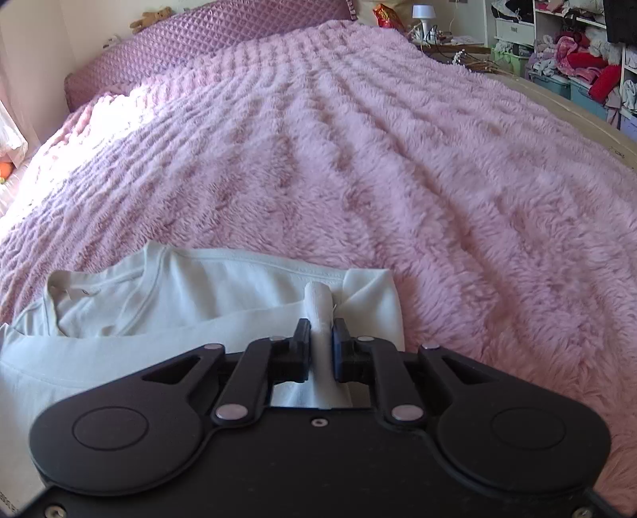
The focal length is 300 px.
- Checking: how far is the spot at (534, 275) from my camera right now, in millimeters? No need to be exact.
= 147
- Does the spot at (151, 33) fall at a range of less than 700 mm from the camera?
= nope
- Is the spot at (397, 14) less than 800 mm away from where the picture was taken?
= nope
